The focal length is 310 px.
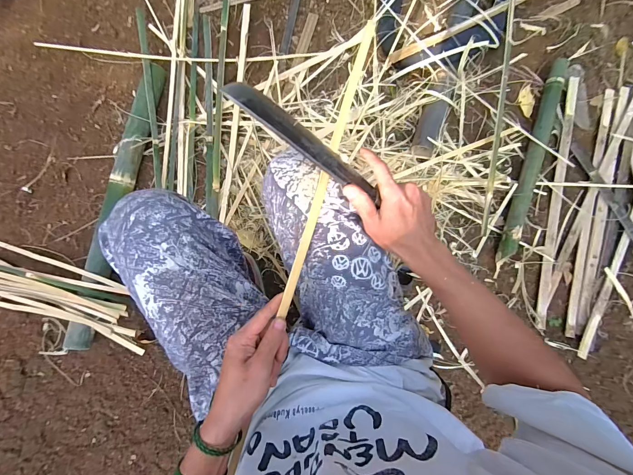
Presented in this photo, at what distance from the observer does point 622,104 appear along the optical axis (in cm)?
87.4

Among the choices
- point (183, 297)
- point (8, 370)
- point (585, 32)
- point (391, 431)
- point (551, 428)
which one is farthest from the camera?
point (585, 32)

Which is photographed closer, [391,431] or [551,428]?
[551,428]

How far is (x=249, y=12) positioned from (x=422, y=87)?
20.62 inches

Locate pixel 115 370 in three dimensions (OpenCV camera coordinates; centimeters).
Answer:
(-49.7, 32.8, 75.9)

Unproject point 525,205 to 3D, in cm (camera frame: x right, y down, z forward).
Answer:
(53.7, -8.3, 80.0)

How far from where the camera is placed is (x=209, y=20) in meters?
0.89

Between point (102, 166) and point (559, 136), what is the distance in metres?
1.27

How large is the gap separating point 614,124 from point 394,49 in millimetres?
651

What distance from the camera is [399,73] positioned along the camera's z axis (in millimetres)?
859

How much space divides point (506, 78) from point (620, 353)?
761 millimetres

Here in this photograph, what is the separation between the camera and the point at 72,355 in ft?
2.53

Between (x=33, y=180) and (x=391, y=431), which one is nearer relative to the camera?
(x=391, y=431)

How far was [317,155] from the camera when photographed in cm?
36.3

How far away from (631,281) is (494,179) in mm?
430

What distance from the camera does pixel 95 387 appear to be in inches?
29.99

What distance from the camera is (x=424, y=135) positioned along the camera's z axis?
79.5 centimetres

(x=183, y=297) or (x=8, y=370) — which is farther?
(x=8, y=370)

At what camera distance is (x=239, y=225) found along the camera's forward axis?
2.670 feet

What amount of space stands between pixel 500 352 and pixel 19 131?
1243mm

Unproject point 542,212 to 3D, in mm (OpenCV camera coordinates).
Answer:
(602, -67, 829)

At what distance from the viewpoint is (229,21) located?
874mm

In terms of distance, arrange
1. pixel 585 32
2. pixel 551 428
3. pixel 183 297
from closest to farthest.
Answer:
1. pixel 551 428
2. pixel 183 297
3. pixel 585 32
